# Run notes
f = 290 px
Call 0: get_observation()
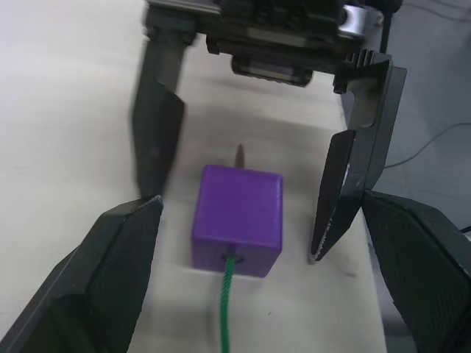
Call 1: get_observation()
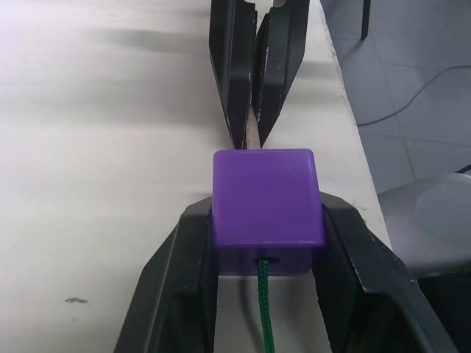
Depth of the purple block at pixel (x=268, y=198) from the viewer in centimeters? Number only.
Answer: 7.6
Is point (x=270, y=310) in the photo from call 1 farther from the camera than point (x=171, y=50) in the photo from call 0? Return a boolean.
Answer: False
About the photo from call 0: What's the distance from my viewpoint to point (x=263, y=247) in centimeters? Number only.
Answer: 9.1
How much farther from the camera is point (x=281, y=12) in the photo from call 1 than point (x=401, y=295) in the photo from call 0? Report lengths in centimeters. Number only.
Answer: 3.0
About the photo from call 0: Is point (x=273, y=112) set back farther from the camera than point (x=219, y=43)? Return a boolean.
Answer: True
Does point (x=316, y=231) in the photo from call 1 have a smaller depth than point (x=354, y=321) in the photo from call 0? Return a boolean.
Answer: True
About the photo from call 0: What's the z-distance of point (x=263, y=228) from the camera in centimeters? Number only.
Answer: 9.3
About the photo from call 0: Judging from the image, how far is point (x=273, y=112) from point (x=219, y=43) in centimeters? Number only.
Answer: 5.5
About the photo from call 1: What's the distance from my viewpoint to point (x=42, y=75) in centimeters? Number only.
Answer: 13.3
